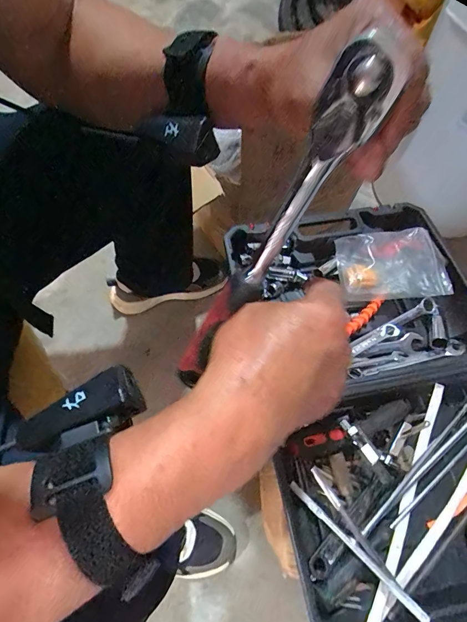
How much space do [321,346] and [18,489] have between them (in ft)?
0.540

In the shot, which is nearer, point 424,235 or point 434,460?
point 434,460

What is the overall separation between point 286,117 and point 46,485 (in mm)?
279

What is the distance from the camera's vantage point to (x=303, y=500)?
40.1 centimetres

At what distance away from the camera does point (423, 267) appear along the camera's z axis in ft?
1.606

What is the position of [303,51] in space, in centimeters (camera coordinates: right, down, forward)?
(4.3, -16.1, 21.3)

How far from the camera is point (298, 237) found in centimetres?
53.6

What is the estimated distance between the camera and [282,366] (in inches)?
7.12

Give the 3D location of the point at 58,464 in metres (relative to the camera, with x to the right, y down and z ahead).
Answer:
(-0.083, 0.073, 0.163)

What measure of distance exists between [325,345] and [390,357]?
338 millimetres

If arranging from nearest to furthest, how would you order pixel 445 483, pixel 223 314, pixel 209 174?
1. pixel 223 314
2. pixel 445 483
3. pixel 209 174

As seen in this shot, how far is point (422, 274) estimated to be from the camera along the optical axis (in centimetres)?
49.1

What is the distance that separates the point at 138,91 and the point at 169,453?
28.1 centimetres

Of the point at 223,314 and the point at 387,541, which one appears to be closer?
the point at 223,314

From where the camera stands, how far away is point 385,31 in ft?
0.671

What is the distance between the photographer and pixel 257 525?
1.982ft

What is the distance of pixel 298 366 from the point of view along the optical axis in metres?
0.183

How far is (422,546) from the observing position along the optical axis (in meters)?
0.407

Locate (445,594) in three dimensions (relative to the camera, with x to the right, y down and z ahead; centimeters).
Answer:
(23.9, 32.0, 38.7)

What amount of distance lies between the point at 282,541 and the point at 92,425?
13.32 inches

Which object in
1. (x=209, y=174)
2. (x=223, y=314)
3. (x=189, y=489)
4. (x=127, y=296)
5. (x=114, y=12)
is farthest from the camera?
(x=127, y=296)

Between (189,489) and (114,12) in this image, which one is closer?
(189,489)

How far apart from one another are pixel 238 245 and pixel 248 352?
0.387 meters
